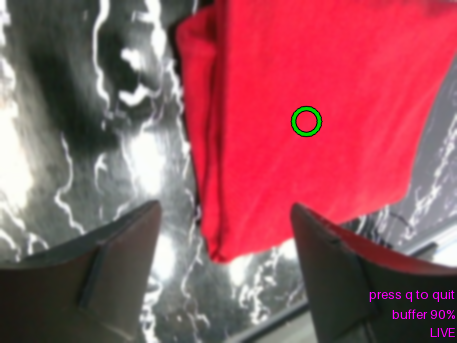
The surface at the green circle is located 10cm from the end effector's fingertips.
